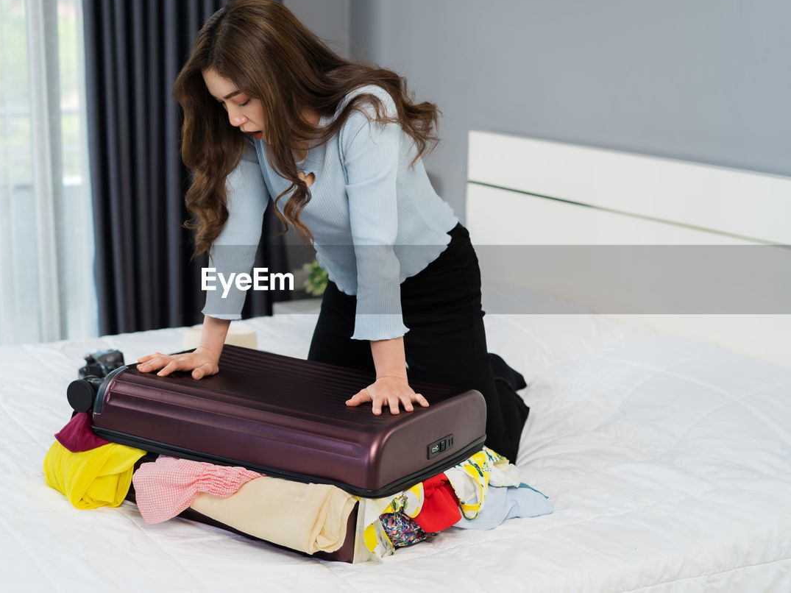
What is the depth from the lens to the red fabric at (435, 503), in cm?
158.5
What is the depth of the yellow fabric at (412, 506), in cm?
159.9
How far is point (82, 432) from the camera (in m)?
1.72
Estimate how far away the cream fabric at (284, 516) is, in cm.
147.6
